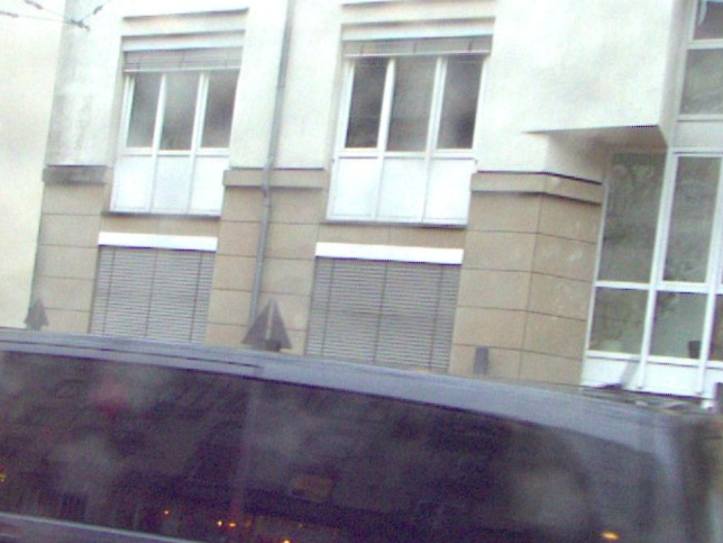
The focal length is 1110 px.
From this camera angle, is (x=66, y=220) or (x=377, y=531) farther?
(x=66, y=220)

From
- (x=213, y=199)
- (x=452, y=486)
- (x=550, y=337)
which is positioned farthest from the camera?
(x=213, y=199)

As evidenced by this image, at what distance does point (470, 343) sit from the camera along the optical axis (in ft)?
48.2

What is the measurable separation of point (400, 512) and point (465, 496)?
0.20 m

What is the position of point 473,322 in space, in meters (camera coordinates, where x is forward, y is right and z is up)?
(14.70, 1.44, -0.66)

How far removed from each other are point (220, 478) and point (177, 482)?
14 cm

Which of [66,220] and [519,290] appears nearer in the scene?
[519,290]

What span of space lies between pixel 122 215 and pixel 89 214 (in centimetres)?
69

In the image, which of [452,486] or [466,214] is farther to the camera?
[466,214]

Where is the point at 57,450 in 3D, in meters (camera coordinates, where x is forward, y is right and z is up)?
(3.84, -1.09, -0.61)

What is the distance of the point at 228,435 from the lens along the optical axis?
12.4ft

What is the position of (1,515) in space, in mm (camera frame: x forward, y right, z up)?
(3828, -1296, -836)

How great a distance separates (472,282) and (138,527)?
37.4 ft

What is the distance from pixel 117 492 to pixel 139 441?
211 mm

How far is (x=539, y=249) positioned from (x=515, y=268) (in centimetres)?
37

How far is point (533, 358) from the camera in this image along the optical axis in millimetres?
14431

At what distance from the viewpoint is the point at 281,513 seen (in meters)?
3.52

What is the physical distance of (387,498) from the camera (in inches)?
132

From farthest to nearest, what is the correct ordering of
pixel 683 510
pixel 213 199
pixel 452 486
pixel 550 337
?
1. pixel 213 199
2. pixel 550 337
3. pixel 452 486
4. pixel 683 510

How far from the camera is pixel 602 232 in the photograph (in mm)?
14874

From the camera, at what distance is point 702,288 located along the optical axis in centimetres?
1431

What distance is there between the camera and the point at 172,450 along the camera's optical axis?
3513 mm

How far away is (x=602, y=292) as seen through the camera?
51.1 ft
